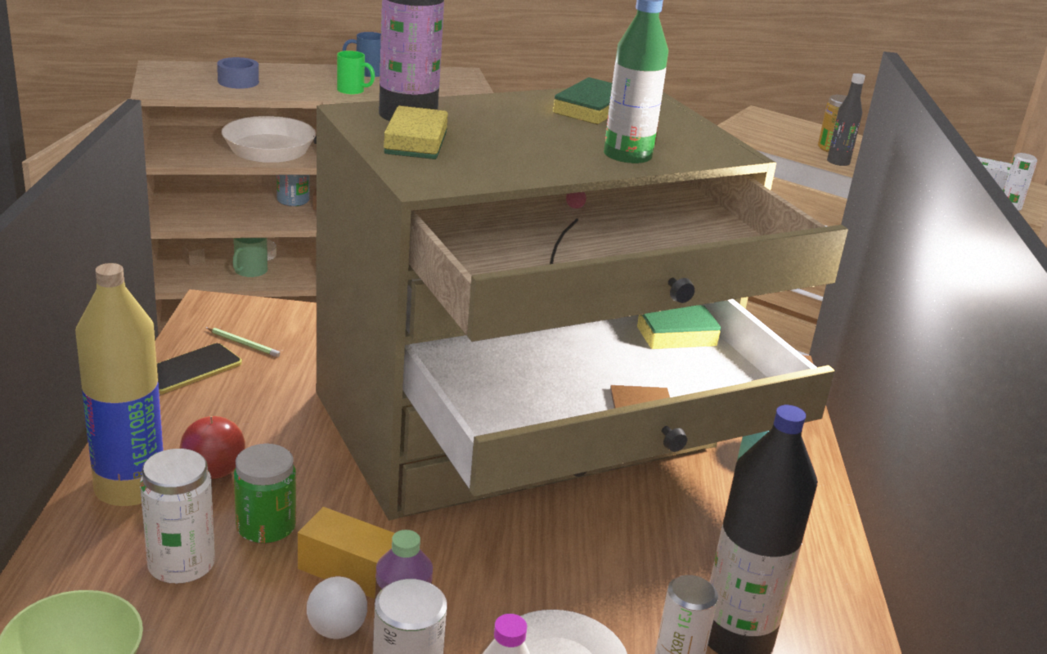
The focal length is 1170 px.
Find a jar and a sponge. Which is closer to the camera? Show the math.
Jar: pixel (177, 516), depth ≈ 130.5 cm
Sponge: pixel (680, 328), depth ≈ 155.0 cm
Depths: 130.5 < 155.0
Closer to the camera: jar
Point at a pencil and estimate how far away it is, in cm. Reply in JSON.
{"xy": [244, 342], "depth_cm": 182.0}
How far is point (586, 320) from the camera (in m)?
1.249
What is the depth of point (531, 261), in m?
1.365
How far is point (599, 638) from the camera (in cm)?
132.7
